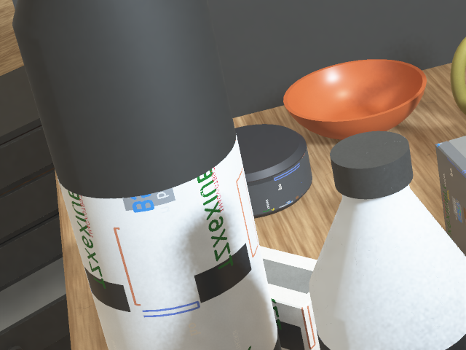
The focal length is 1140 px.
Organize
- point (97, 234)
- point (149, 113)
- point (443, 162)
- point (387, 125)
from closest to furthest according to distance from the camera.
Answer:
1. point (149, 113)
2. point (97, 234)
3. point (443, 162)
4. point (387, 125)

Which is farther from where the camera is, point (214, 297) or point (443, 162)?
point (443, 162)

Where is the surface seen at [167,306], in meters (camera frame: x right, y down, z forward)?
(-0.031, 0.062, 0.537)

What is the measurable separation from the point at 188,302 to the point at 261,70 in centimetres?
62.6

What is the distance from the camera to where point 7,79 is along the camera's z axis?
2.37 metres

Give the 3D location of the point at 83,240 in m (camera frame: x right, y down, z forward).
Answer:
(-0.071, 0.031, 0.541)

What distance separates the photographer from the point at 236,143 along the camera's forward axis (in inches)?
21.28

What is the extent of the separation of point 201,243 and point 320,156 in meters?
0.34

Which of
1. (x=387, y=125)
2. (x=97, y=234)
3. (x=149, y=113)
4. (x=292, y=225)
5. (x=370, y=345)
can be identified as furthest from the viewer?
(x=387, y=125)

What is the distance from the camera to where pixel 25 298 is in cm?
230.8

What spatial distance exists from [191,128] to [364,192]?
0.360ft

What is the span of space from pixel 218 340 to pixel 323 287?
4.70 inches

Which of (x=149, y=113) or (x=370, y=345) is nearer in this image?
(x=370, y=345)

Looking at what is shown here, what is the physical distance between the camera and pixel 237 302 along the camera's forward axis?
0.55 m

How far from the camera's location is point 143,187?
507mm

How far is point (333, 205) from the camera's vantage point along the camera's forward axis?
30.78 inches

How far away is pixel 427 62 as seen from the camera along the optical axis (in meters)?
1.17

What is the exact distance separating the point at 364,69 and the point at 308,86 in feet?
0.16

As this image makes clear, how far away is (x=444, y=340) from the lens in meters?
0.44

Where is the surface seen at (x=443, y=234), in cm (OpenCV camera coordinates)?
(8.2, 2.3, 44.4)

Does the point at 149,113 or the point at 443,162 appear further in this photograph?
the point at 443,162

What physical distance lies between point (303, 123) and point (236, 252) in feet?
1.05

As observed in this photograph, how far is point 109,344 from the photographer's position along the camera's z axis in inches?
22.64
